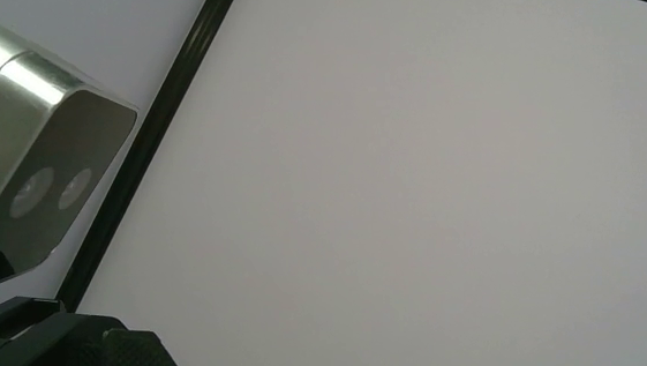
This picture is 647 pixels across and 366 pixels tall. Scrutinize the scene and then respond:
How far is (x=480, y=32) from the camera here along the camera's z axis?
0.697 m

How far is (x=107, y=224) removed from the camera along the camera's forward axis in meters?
0.849

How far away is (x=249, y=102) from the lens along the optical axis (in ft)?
2.659

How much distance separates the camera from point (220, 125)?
82.3 cm

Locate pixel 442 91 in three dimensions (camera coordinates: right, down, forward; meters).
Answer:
(0.167, -0.127, 0.702)

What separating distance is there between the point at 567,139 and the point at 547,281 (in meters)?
0.184

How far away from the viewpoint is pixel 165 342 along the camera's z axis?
30.87 inches

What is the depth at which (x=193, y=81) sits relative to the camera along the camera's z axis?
0.859 meters

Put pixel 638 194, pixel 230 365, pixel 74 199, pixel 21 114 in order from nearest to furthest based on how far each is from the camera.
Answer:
pixel 21 114
pixel 74 199
pixel 638 194
pixel 230 365

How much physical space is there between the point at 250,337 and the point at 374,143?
0.338 meters

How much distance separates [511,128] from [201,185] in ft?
1.574

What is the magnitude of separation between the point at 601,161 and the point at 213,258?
56.5 cm

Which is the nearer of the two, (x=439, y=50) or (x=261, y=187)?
(x=439, y=50)

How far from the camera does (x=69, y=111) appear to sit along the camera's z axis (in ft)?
0.261

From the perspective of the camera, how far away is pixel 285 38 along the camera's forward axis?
2.648ft

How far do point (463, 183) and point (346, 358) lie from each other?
28.9 centimetres

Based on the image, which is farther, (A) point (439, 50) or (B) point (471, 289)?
(A) point (439, 50)

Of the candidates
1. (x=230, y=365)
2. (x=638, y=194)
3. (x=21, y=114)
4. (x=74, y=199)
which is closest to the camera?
(x=21, y=114)

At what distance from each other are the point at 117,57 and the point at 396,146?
43.2 cm

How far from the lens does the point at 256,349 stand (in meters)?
0.728

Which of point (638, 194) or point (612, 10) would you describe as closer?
point (638, 194)

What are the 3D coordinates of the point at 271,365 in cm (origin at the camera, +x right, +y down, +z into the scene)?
(-7.5, 26.5, 71.6)

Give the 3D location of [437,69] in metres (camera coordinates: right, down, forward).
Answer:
(0.162, -0.159, 0.709)
